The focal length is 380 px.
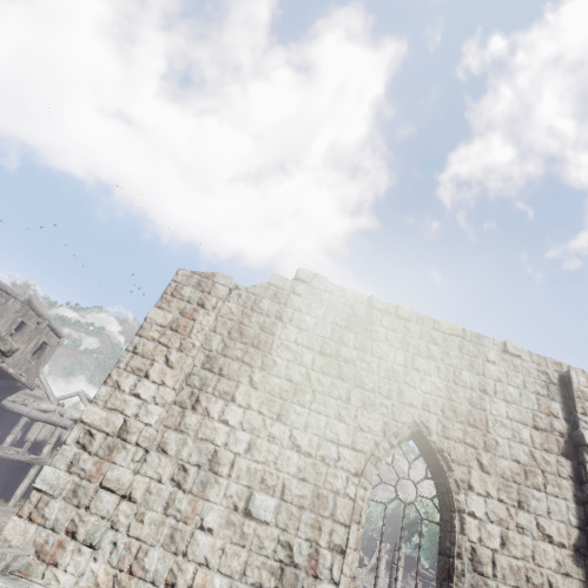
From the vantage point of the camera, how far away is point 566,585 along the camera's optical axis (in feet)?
22.3

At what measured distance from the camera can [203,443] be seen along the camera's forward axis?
293 inches

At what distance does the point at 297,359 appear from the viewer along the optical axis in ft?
27.9

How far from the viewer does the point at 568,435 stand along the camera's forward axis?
8206mm

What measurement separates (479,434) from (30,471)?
25.7 meters

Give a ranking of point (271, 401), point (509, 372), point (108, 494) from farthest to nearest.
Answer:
point (509, 372), point (271, 401), point (108, 494)

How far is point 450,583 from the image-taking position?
6.77 m

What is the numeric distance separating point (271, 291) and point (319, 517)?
15.7 feet

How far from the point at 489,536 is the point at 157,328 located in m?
7.57

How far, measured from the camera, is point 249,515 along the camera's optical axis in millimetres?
6906

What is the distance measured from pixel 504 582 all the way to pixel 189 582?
5.37 metres

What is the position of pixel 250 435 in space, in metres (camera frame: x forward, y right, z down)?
(7.61, -0.82, 2.74)

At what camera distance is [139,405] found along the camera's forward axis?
24.2ft

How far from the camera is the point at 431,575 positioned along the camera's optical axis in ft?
92.8

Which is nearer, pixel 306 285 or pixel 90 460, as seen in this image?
pixel 90 460

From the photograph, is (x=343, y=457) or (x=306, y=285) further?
(x=306, y=285)

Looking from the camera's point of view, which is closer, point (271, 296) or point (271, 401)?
point (271, 401)

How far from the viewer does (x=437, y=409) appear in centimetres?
825

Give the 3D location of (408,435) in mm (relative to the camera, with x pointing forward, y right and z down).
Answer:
(8023, 2426, 2981)

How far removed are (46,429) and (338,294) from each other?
2644 cm

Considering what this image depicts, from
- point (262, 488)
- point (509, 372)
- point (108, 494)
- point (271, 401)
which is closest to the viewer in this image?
point (108, 494)

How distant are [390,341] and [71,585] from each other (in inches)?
277

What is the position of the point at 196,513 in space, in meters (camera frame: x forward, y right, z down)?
(6.88, -1.64, 3.75)
